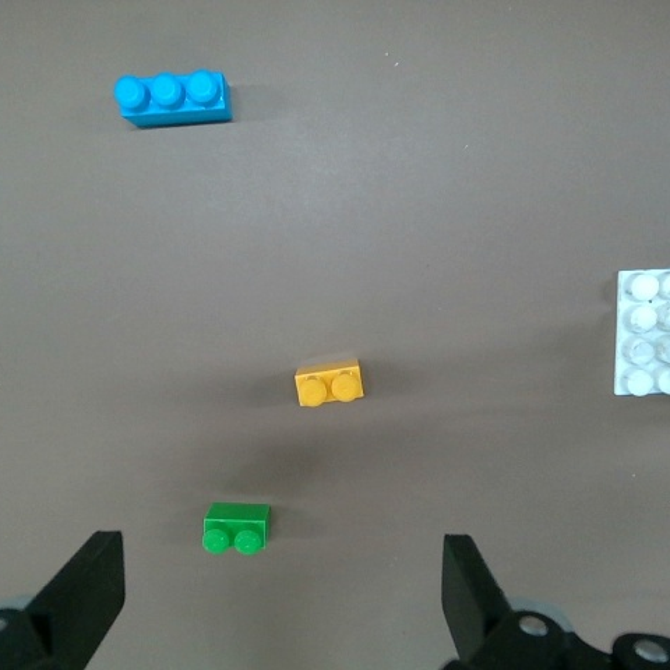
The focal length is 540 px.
Q: lateral offset of the yellow block near x=330, y=383 from the end effector's fingertips. Measure in cm.
Right 1.9 cm
If I wanted my jaws lined up with the green brick near x=233, y=524, how far would I slide sideways? Measure in cm.
Left 7.7 cm
How far forward of the tool tip is the green brick near x=233, y=524, along the tool axis? Measure in cm.
36.5 cm
What's the distance from my viewpoint to the yellow block near x=330, y=383? Measure in cm.
51.5 cm
